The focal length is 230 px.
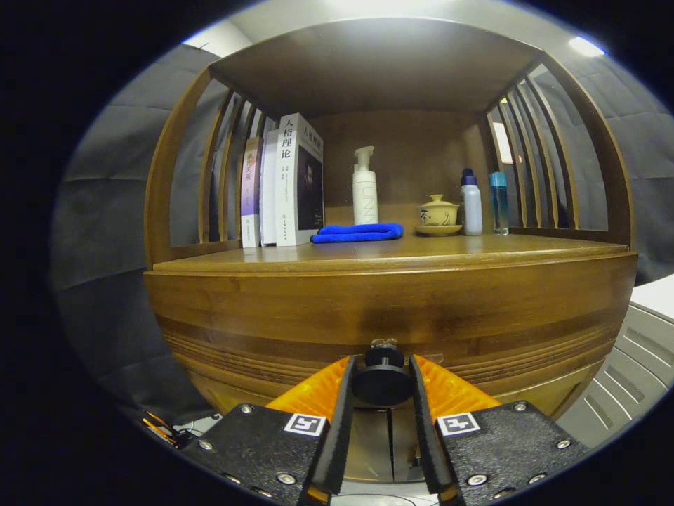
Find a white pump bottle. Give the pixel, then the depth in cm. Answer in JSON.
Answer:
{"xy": [365, 188], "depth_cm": 38.6}

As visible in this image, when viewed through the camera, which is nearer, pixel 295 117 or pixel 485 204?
pixel 295 117

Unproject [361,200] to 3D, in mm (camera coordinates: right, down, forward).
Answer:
(41, -105, 392)

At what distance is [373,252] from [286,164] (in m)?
0.255

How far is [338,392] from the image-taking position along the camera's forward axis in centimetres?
9.4

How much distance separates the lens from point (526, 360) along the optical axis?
12.1cm

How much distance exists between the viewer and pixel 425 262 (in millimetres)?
140

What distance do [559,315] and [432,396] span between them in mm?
139

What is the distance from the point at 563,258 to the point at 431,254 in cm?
11.1

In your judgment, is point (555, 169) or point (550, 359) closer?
point (550, 359)

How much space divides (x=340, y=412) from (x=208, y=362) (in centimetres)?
19.9

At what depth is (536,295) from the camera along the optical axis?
11.6 centimetres

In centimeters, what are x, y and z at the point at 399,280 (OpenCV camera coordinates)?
(3.9, 2.0, 14.1)

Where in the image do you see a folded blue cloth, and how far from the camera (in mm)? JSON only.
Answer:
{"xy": [357, 232], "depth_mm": 358}

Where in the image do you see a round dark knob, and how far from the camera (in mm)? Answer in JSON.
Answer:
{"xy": [382, 378], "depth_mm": 109}

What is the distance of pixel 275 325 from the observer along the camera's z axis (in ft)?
0.551

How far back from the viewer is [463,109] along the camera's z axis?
0.394 metres

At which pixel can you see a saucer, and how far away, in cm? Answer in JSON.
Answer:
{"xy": [439, 230], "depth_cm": 35.6}

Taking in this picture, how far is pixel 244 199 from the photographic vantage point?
386mm

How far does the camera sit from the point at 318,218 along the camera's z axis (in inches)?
18.49

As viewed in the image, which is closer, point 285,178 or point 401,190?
point 285,178

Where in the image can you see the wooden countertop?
[523, 247]

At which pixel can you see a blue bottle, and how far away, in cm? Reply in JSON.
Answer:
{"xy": [499, 202], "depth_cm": 35.3}
